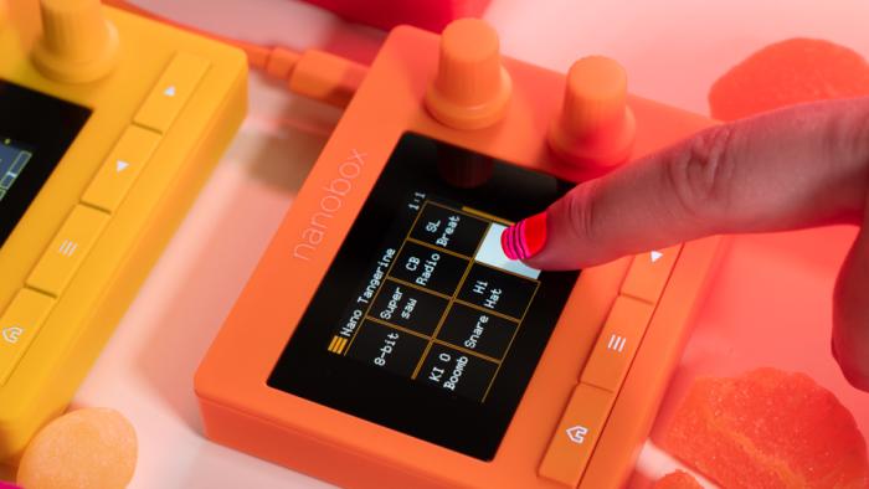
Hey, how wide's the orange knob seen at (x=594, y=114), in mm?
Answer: 12 mm
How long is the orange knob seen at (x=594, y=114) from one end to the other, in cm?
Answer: 1.7 cm
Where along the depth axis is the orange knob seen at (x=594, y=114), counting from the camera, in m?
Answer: 0.370 m
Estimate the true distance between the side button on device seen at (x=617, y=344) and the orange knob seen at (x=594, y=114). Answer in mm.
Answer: 38 mm
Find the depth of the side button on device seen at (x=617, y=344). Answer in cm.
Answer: 35.9 cm
